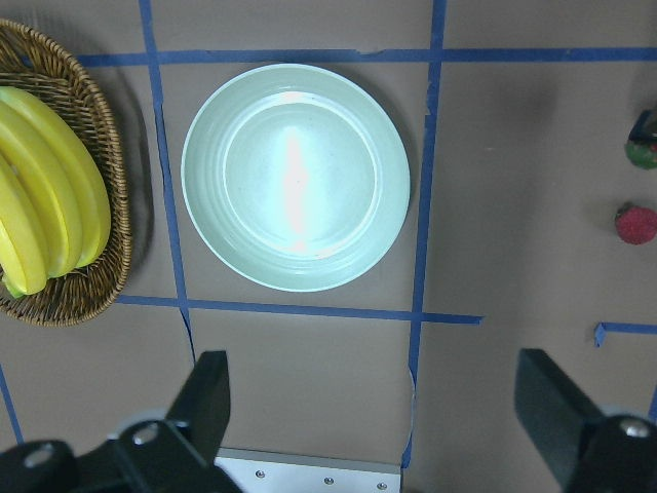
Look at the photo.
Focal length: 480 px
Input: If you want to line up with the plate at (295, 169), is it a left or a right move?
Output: left
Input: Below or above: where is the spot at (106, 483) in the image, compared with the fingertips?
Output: below
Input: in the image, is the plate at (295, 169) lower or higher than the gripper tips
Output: higher
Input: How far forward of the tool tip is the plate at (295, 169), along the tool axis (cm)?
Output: 27.6
